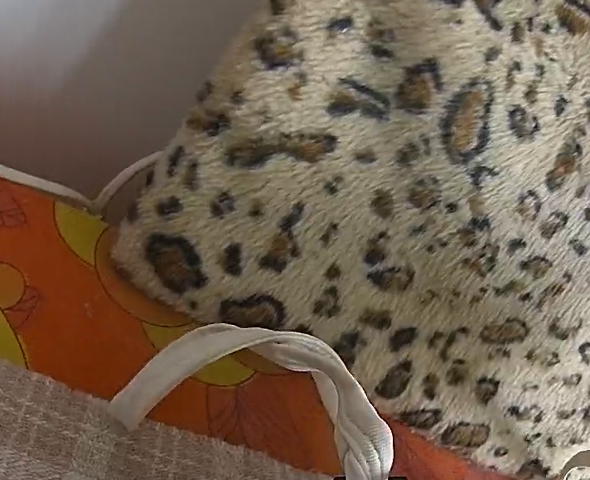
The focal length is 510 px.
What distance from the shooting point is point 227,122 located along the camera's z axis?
0.596 feet

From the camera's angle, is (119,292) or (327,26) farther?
(119,292)

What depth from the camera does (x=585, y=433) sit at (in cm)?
24.7

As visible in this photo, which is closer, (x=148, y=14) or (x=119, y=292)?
(x=119, y=292)

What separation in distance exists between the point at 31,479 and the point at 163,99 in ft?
0.647

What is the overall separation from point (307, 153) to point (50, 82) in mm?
166

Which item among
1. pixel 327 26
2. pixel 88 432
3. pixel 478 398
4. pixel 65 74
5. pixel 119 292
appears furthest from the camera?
pixel 65 74

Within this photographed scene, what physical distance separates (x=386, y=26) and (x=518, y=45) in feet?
0.165

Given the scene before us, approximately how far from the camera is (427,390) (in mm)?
221

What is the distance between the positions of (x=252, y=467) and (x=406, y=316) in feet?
0.299

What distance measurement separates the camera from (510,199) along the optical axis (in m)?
0.197

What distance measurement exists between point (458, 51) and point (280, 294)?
11.4cm

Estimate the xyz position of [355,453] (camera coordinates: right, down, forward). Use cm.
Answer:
(1.5, 5.4, 12.1)

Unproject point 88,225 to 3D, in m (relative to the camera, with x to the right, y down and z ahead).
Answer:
(-0.091, -0.010, 0.213)

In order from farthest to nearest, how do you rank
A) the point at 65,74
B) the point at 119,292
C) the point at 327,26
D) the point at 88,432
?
the point at 65,74 → the point at 119,292 → the point at 327,26 → the point at 88,432

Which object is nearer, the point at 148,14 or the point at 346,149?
the point at 346,149

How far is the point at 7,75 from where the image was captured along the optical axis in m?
0.248

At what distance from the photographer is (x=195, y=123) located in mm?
187

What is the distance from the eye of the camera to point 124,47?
0.244m

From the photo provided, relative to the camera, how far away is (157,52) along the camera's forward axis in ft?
0.808

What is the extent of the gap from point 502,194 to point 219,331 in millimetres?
123

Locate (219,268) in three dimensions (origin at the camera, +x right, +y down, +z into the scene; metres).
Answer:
(-0.029, 0.010, 0.195)

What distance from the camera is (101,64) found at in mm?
249
